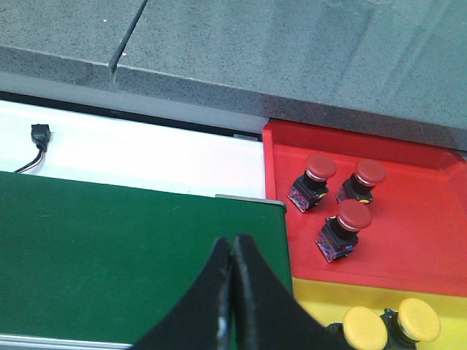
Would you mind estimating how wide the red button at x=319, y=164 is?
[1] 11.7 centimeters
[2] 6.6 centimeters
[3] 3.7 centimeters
3
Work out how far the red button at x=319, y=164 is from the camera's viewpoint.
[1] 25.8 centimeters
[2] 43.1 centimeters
2
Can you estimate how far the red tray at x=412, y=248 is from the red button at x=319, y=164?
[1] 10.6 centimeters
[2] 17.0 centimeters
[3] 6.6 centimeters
2
